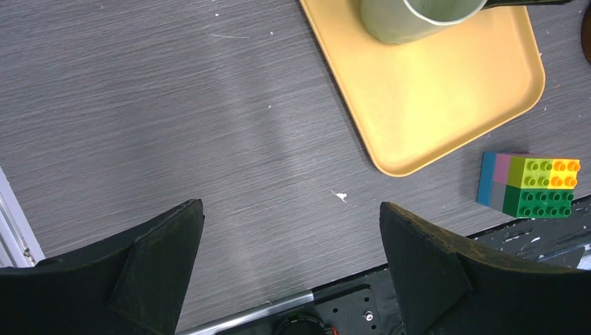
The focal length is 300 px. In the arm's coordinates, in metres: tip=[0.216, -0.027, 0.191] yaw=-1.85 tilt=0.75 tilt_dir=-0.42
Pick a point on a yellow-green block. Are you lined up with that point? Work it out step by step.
Yellow-green block: pixel (530, 185)
Where the gripper would land if it went straight down: (271, 163)
Offset right in the picture ~ 0.262 m
Offset up in the picture ~ -0.020 m
Picture right, in the arm's axes = (cos(yaw), sin(yaw)) = (cos(-1.85), sin(-1.85)) = (-0.276, -0.961)
Picture up, in the arm's axes = (-sin(yaw), cos(yaw)) = (0.961, -0.276)
Move = offset right * picture right + offset up * picture up = 0.262 * (-0.276, -0.961) + (-0.020) * (0.961, -0.276) = (-0.092, -0.246) m
Goal = tip + move = (0.216, -0.027) + (-0.092, -0.246) = (0.124, -0.273) m
Length of the move = sqrt((-0.092)**2 + (-0.246)**2) = 0.263 m
Lined up (within 0.02 m)? 0.263 >= 0.02, so no
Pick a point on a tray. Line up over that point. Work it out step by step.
Tray: pixel (432, 98)
Where the gripper would land if it went straight down: (271, 163)
Offset right in the picture ~ 0.182 m
Offset up in the picture ~ 0.071 m
Picture right, in the arm's axes = (cos(yaw), sin(yaw)) = (cos(-1.85), sin(-1.85)) = (-0.276, -0.961)
Picture up, in the arm's axes = (-sin(yaw), cos(yaw)) = (0.961, -0.276)
Move = offset right * picture right + offset up * picture up = 0.182 * (-0.276, -0.961) + 0.071 * (0.961, -0.276) = (0.018, -0.194) m
Goal = tip + move = (0.216, -0.027) + (0.018, -0.194) = (0.234, -0.221) m
Length of the move = sqrt(0.018**2 + (-0.194)**2) = 0.195 m
Lined up before the move (within 0.02 m)? 0.195 >= 0.02, so no
